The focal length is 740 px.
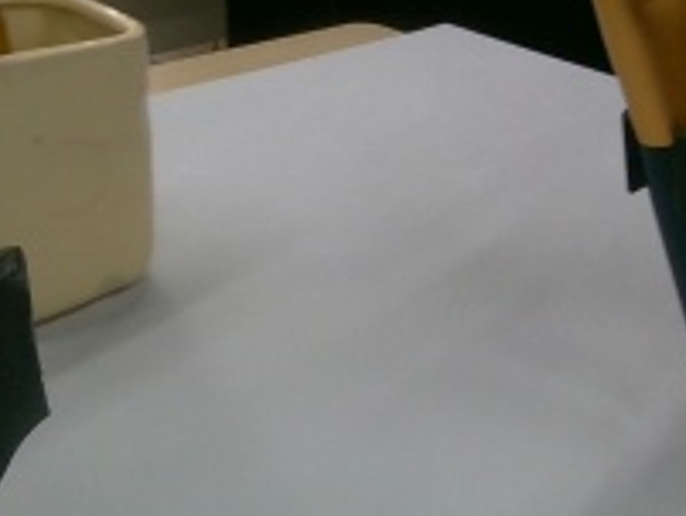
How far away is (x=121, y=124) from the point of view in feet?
0.863

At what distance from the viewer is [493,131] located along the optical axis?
0.492 metres

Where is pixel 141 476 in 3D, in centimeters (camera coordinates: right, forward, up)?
(-6.3, 23.2, -6.8)

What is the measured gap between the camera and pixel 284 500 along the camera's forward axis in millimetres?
230

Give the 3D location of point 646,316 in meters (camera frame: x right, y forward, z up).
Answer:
(0.133, 0.332, -0.025)

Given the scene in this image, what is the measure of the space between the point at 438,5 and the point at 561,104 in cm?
86.7

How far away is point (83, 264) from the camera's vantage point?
0.281m

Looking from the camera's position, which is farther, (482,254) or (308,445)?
(482,254)

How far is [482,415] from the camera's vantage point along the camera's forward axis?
270mm

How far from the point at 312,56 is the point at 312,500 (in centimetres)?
49.2

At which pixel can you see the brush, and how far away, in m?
(639,35), 0.176 m

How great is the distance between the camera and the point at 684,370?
30.2 centimetres

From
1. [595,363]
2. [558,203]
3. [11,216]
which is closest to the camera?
[11,216]

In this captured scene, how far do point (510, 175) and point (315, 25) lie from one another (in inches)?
49.19

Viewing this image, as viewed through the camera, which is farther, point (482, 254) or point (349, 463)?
point (482, 254)

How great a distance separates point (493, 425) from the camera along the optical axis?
0.875ft

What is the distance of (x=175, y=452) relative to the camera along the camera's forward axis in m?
0.241

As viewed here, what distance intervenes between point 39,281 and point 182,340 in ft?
0.190
